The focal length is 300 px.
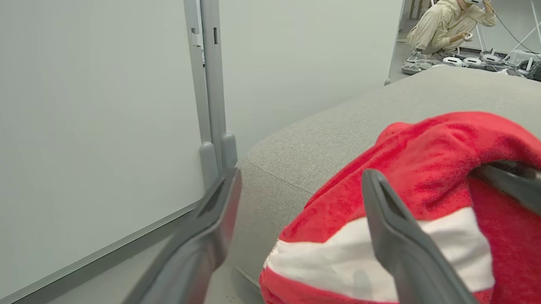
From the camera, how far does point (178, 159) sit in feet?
2.558

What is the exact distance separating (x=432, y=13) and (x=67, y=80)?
2.869m

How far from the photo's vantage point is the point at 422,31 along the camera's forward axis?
2.614 m

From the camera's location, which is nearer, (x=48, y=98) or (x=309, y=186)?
(x=309, y=186)

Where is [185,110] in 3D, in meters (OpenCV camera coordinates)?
(-0.200, -0.098, 0.750)

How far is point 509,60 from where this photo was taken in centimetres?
234.5

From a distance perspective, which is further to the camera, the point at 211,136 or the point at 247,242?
the point at 211,136

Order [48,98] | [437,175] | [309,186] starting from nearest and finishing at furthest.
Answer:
[437,175]
[309,186]
[48,98]

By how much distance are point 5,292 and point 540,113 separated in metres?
1.229

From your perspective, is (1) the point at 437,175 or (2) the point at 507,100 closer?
(1) the point at 437,175

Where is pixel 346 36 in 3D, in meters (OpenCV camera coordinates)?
(0.263, -0.396, 1.071)

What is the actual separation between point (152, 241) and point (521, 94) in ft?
3.545

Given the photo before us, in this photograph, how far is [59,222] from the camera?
627mm

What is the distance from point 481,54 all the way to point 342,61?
224.1cm

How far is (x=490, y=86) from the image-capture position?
33.24 inches

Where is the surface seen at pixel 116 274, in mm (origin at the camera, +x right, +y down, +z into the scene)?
(-368, 293, 712)

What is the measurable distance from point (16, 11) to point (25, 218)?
363 mm

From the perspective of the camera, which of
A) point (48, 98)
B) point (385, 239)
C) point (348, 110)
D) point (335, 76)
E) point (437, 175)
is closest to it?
point (385, 239)

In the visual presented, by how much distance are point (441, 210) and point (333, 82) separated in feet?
3.420

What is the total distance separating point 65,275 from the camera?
69.7 cm

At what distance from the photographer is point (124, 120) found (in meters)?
0.657

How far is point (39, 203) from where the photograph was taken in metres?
0.592

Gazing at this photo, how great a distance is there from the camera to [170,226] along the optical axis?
33.13 inches
